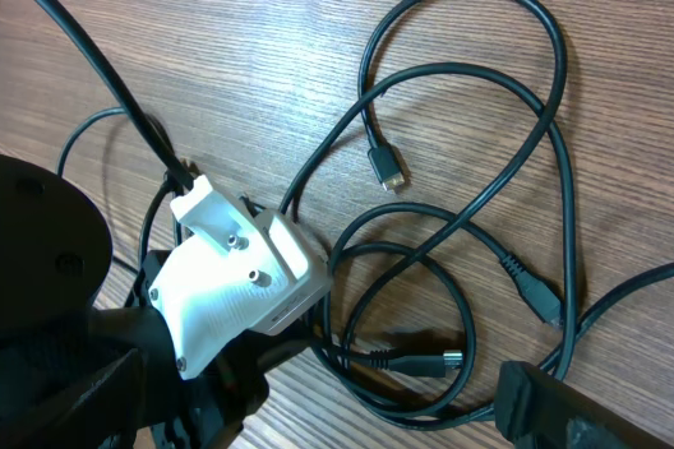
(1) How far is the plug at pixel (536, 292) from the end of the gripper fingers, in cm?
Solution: 15.8 cm
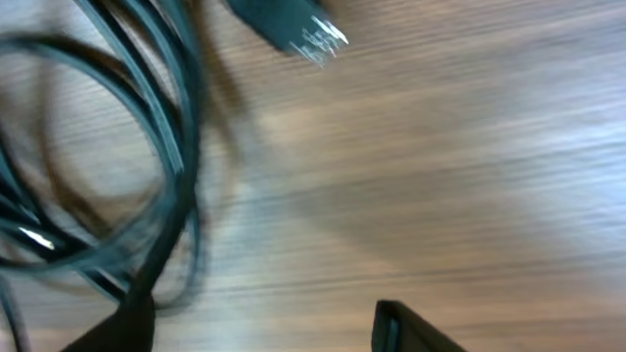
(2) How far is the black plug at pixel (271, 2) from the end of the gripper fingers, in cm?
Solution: 8.1 cm
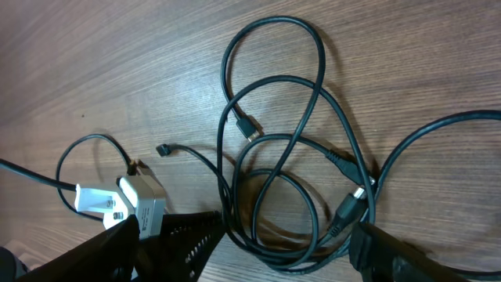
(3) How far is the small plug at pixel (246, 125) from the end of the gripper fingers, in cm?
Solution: 17.7 cm
